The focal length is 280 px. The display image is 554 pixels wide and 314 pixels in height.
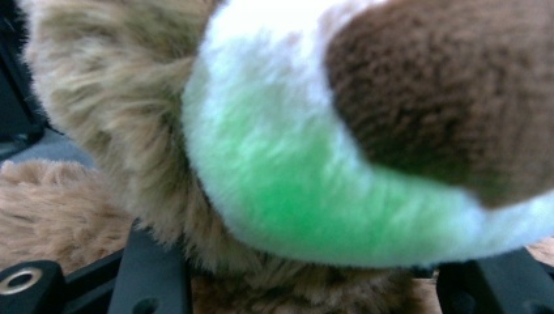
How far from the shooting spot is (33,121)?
4.505 feet

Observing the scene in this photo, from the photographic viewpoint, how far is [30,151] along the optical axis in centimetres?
134.1

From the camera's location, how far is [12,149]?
1.299 meters

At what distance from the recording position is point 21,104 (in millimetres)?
1309

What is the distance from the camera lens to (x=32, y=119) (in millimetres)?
1367

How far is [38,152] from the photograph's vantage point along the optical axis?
1.341m

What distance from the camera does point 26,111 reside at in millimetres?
1338
